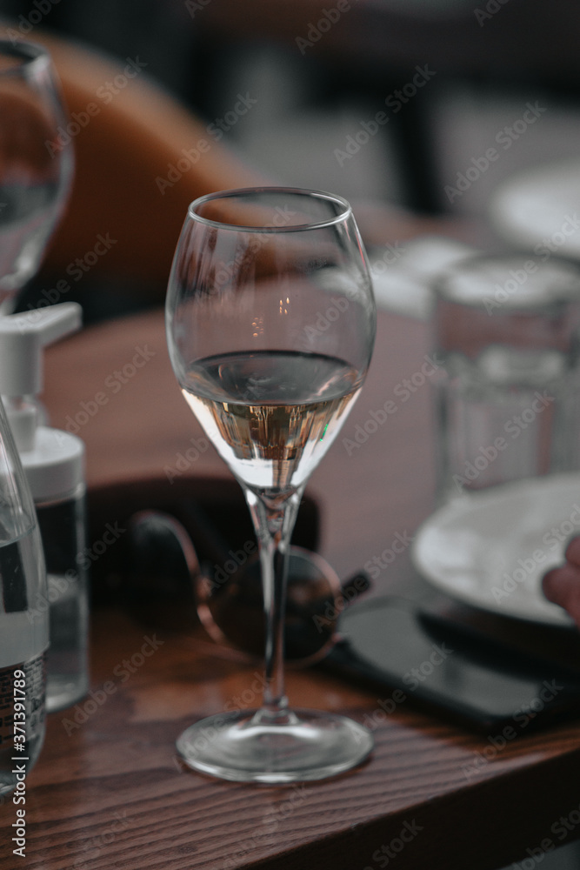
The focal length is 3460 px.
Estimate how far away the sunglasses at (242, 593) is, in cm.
135.1
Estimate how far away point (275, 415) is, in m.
1.226
